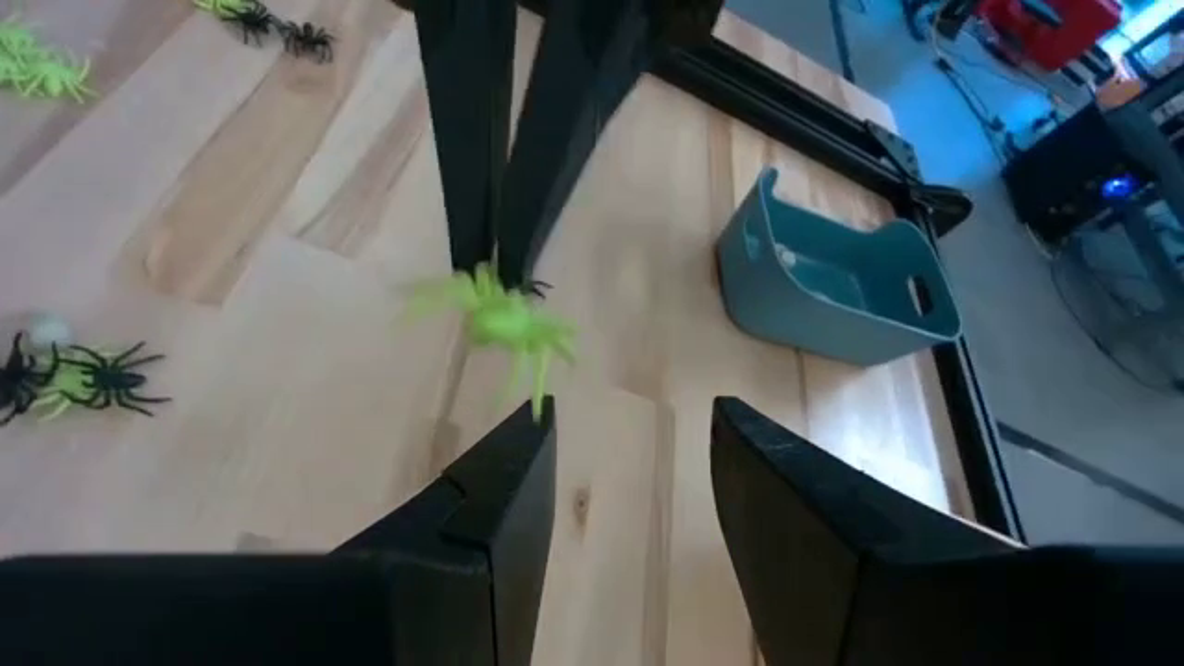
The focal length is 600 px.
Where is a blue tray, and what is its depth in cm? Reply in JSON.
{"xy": [833, 267], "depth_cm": 45.0}
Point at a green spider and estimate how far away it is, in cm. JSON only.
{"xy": [507, 324], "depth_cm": 9.9}
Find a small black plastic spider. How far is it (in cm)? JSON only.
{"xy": [113, 385], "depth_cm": 21.3}
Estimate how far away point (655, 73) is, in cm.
48.7
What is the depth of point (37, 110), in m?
0.26
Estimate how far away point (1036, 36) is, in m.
4.09
